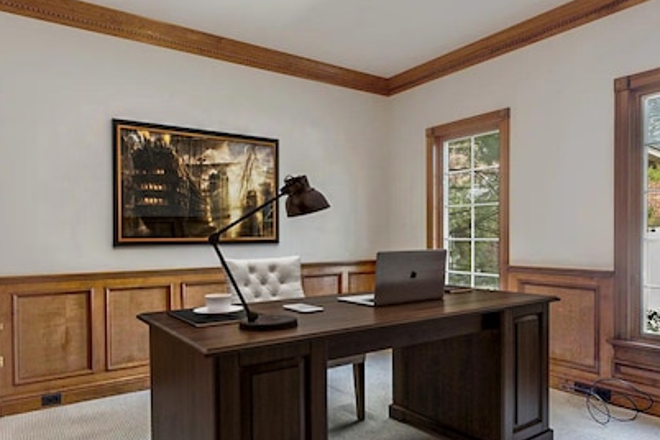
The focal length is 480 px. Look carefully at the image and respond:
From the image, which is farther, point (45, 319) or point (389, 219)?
point (389, 219)

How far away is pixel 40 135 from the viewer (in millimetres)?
3221

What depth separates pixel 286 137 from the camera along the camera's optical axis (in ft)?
14.1

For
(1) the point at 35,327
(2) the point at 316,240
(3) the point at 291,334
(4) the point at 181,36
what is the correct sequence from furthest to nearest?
(2) the point at 316,240 > (4) the point at 181,36 > (1) the point at 35,327 > (3) the point at 291,334

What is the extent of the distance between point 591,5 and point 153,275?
354 cm

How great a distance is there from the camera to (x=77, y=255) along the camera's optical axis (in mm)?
3314

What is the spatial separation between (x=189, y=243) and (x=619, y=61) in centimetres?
324

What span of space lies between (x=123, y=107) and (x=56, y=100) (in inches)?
16.6

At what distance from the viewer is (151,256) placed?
3.58 m

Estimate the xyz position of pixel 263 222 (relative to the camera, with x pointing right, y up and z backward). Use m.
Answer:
(-0.56, -0.03, -4.11)

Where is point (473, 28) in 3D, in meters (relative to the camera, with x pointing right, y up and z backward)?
(1.10, 1.45, -3.77)

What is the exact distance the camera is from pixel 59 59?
130 inches

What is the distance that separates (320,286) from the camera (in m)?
4.46

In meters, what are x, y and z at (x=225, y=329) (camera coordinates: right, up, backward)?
(-0.37, -0.40, -1.72)

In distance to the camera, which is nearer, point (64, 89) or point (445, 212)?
point (64, 89)

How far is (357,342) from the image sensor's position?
1.87m

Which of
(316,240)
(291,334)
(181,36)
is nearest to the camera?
(291,334)

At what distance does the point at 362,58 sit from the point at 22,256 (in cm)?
309

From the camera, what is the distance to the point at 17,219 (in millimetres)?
3121

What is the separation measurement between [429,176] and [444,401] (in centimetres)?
241

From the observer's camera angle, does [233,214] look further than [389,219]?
No

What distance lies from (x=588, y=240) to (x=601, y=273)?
248mm

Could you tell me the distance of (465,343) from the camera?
2479 millimetres
